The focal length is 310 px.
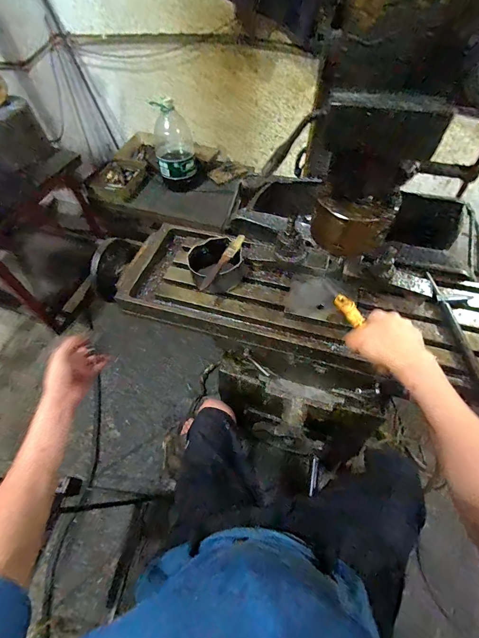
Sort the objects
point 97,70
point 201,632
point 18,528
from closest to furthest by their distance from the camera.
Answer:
point 201,632 → point 18,528 → point 97,70

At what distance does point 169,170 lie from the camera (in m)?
1.450

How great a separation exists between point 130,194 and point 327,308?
1.333 m

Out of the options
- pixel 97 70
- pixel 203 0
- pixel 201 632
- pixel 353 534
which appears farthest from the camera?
pixel 97 70

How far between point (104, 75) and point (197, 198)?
850 millimetres

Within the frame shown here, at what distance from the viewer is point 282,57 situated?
133.3cm

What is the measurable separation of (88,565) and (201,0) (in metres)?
2.173

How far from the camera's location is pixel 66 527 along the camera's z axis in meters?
1.136

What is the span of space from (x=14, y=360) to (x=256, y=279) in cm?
149.4

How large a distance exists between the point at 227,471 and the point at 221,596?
36.4 cm

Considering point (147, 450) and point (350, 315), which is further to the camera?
point (147, 450)

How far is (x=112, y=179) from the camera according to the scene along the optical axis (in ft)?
5.058

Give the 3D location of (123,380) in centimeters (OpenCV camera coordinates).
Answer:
(-52.9, 28.0, 143.5)

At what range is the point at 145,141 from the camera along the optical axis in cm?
167.7

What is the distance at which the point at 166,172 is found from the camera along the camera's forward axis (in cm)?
146.9

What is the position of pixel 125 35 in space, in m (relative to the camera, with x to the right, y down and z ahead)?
(-0.545, -1.355, 1.502)

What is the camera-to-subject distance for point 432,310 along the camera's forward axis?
1.958ft

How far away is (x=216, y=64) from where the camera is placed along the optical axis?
1.447 metres

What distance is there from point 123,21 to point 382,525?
2092mm

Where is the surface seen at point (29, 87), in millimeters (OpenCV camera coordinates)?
(-1060, -1170, 1588)

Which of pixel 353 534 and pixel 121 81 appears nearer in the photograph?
pixel 353 534

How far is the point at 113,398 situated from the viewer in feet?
4.629

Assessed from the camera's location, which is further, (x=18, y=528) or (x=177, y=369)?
(x=177, y=369)
